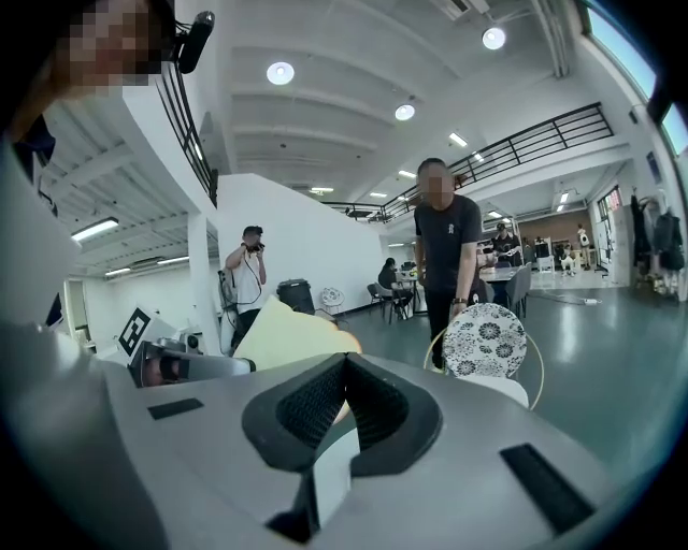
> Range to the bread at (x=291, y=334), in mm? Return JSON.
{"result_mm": 169}
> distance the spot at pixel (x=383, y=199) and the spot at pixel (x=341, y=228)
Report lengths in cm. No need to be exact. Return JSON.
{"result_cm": 374}
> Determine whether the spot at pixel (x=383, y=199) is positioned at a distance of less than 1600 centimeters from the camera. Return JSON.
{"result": true}
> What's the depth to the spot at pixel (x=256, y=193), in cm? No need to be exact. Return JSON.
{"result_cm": 329}
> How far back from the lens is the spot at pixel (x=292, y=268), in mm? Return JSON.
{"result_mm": 3442}
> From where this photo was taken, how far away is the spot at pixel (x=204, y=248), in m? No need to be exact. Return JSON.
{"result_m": 2.32}
